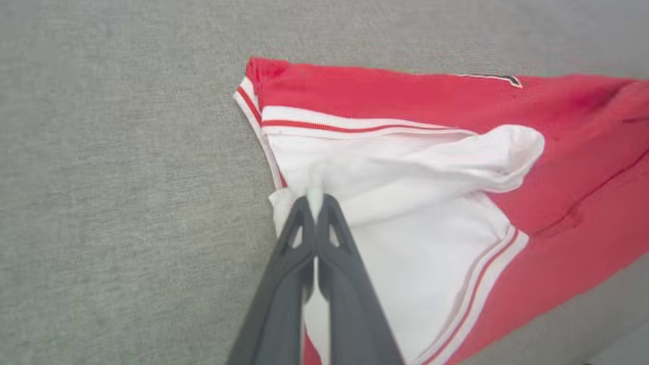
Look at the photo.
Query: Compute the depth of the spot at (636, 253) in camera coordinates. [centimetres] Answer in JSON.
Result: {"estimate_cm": 22.9}
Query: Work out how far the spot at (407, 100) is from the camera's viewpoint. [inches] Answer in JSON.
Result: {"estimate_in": 8.8}
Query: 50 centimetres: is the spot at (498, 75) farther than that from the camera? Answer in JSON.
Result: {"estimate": false}
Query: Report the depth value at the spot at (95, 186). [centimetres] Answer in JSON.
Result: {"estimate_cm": 16.7}
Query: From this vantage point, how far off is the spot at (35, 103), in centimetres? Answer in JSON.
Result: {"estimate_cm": 17.7}
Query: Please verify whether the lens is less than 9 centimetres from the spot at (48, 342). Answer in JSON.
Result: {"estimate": false}
